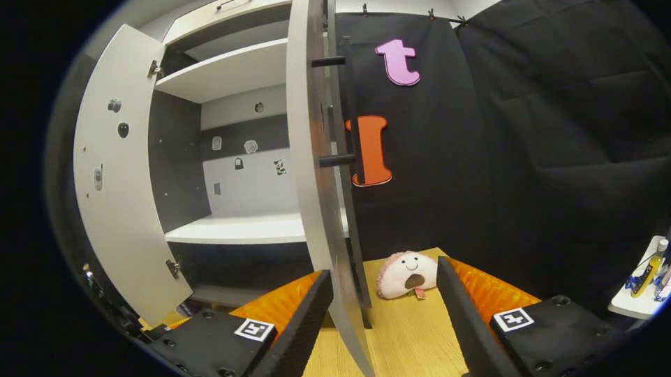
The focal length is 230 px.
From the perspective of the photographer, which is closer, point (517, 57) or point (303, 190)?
point (303, 190)

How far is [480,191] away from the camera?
2.830 feet

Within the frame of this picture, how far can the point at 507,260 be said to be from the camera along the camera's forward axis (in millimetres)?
771

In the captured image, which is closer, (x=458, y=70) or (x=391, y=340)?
(x=391, y=340)

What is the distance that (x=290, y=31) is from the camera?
5.28 inches

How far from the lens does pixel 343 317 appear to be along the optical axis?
0.598 feet

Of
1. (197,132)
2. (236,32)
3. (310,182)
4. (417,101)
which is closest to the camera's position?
(310,182)

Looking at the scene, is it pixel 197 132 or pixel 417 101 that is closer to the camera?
pixel 197 132

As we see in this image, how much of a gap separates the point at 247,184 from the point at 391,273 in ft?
1.93

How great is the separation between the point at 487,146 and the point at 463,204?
33.5cm

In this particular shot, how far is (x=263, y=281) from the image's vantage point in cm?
56.6

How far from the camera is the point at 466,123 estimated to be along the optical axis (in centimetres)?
83.1

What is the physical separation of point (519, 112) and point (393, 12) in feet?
2.89

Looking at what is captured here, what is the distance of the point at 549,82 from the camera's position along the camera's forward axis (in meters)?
0.43

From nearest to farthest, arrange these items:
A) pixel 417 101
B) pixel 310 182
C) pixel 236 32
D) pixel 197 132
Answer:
pixel 310 182 → pixel 236 32 → pixel 197 132 → pixel 417 101

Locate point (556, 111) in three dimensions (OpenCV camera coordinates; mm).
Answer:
(769, -304, 449)

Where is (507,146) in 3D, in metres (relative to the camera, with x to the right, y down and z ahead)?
(0.719, -0.196, 0.727)

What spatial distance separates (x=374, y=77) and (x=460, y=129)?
46.2 centimetres

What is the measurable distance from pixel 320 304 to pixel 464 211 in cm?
96.1

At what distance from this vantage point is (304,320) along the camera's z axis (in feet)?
0.30

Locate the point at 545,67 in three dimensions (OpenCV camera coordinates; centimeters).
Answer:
(75.1, -50.8, 42.2)

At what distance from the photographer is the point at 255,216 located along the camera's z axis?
2.210 ft

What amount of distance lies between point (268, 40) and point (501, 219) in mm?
1234
